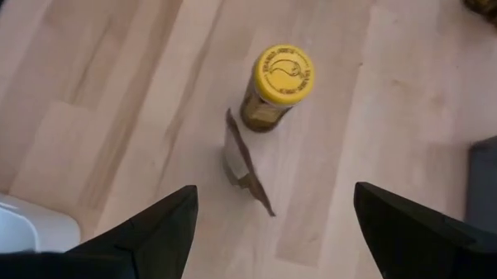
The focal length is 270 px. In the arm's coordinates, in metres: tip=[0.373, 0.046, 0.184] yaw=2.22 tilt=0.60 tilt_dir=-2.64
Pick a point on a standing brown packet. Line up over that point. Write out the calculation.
Standing brown packet: pixel (246, 168)
Going straight down, the gripper lands at: (239, 206)
Offset right in the image ≈ -0.003 m
Offset up in the image ≈ 0.026 m
Image right, in the arm's axes = (cos(yaw), sin(yaw)) = (cos(2.22), sin(2.22)) = (-0.605, 0.797)
Image up, in the arm's axes = (-sin(yaw), cos(yaw)) = (-0.797, -0.605)
Move = offset right × image right + offset up × image up = -0.003 × (-0.605, 0.797) + 0.026 × (-0.797, -0.605) = (-0.019, -0.018) m
Goal = tip + move = (0.373, 0.046) + (-0.019, -0.018) = (0.354, 0.028) m
Distance to move = √((-0.019)² + (-0.018)²) = 0.026 m
Already lined up (within 0.02 m)? 0.026 ≥ 0.02, so no
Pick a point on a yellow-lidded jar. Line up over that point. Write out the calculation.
Yellow-lidded jar: pixel (280, 81)
Going straight down, the gripper lands at: (239, 206)
Offset right in the image ≈ 0.023 m
Offset up in the image ≈ 0.093 m
Image right, in the arm's axes = (cos(yaw), sin(yaw)) = (cos(2.22), sin(2.22)) = (-0.605, 0.797)
Image up, in the arm's axes = (-sin(yaw), cos(yaw)) = (-0.797, -0.605)
Move = offset right × image right + offset up × image up = 0.023 × (-0.605, 0.797) + 0.093 × (-0.797, -0.605) = (-0.088, -0.038) m
Goal = tip + move = (0.373, 0.046) + (-0.088, -0.038) = (0.285, 0.008) m
Distance to move = √((-0.088)² + (-0.038)²) = 0.096 m
Already lined up (within 0.02 m)? 0.096 ≥ 0.02, so no
